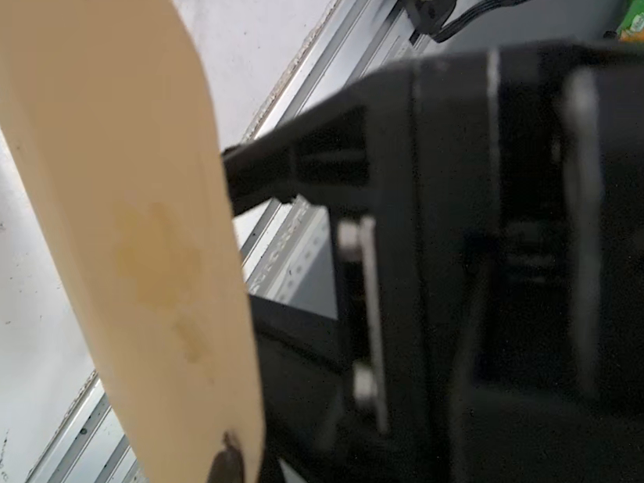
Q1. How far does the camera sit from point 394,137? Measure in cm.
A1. Approximately 7.0 cm.

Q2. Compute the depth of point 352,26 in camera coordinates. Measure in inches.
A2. I'd estimate 12.5 in.

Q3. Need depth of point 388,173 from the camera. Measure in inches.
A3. About 2.8 in from the camera.

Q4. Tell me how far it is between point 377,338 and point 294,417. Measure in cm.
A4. They're about 2.8 cm apart.

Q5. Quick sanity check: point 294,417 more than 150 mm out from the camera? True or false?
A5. False

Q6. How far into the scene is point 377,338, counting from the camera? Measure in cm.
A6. 8.1 cm from the camera.

